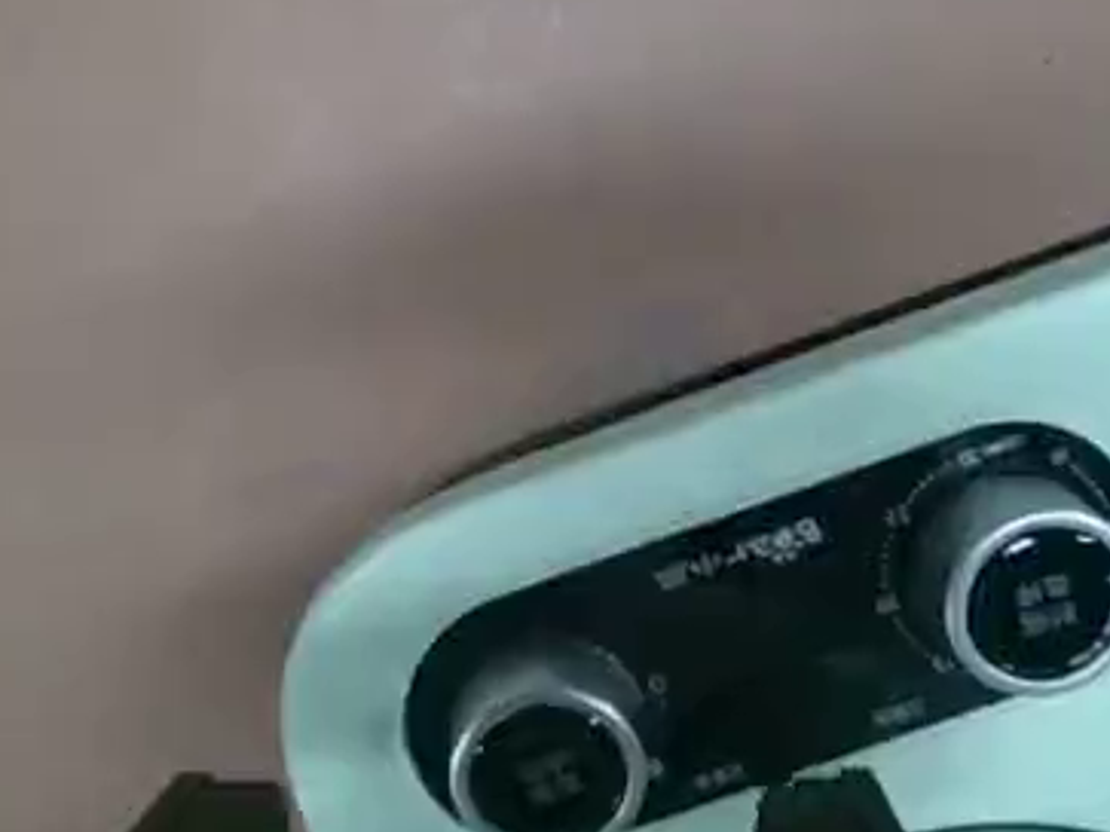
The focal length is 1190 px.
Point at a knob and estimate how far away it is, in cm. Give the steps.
Location: (545, 757)
Edge pixels: (451, 749), (646, 749)
Size in the image = 646 - 451 = 195 px
Actual size ≈ 3.2 cm
Depth = focal length · actual size / size in the image = 1190 · 3.2 / 195 = 19.5 cm
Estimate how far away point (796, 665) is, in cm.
21.0
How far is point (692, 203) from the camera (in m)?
0.246
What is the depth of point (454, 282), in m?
0.249
